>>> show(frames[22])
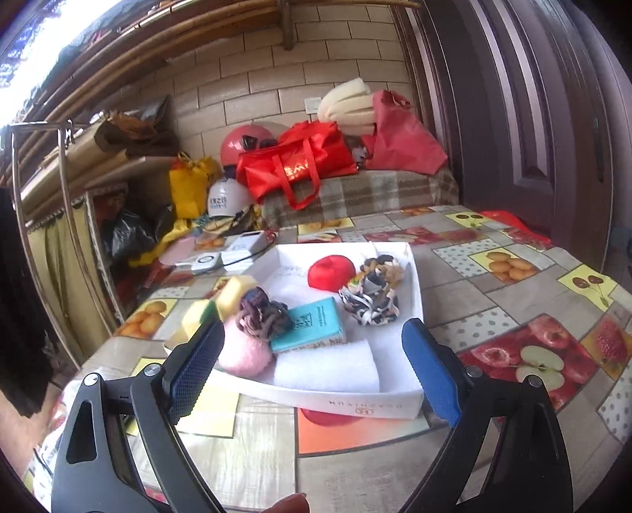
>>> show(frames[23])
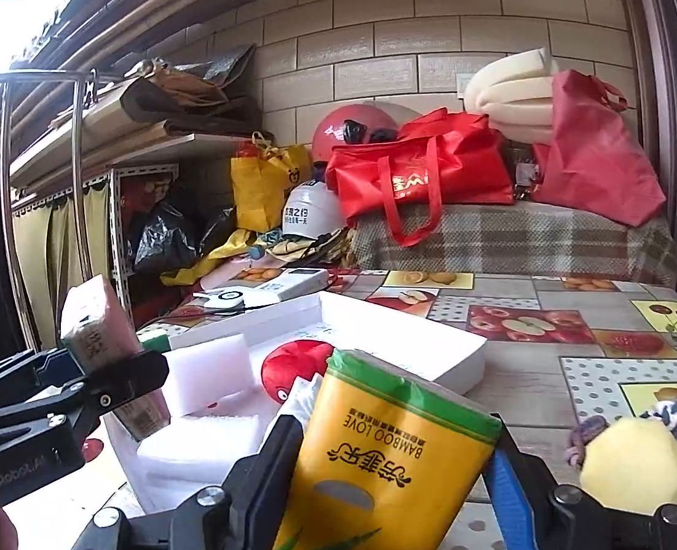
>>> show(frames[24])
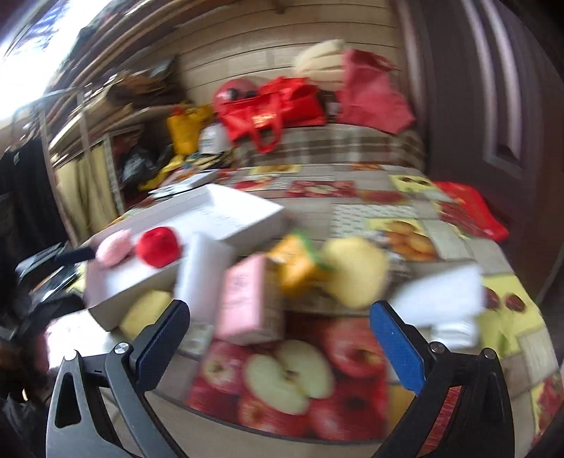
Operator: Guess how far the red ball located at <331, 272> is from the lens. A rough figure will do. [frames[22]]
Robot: 12 in.
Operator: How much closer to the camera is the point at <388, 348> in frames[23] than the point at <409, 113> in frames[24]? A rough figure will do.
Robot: 5 in.
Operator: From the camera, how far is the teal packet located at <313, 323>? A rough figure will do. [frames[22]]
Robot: 9 in.
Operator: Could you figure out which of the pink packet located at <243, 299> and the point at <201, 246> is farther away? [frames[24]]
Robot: The point at <201, 246>.
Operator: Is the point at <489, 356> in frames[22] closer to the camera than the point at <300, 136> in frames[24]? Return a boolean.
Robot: True
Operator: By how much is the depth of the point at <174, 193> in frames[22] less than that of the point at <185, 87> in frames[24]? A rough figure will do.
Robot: 6 in.
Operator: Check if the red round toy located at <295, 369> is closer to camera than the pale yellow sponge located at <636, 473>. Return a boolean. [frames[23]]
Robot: False
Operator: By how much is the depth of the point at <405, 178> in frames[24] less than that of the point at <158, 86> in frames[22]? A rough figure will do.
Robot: 15 in.
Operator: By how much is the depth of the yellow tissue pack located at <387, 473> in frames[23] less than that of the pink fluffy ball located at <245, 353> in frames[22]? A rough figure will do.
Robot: 5 in.
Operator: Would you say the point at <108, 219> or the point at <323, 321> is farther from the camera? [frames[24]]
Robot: The point at <108, 219>.
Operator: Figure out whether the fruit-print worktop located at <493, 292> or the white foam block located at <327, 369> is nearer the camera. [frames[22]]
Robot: The white foam block.
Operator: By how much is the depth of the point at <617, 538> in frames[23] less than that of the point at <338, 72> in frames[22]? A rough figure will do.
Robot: 35 in.
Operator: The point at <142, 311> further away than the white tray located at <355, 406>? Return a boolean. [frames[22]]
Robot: True
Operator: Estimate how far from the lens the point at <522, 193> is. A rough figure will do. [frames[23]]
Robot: 33 in.
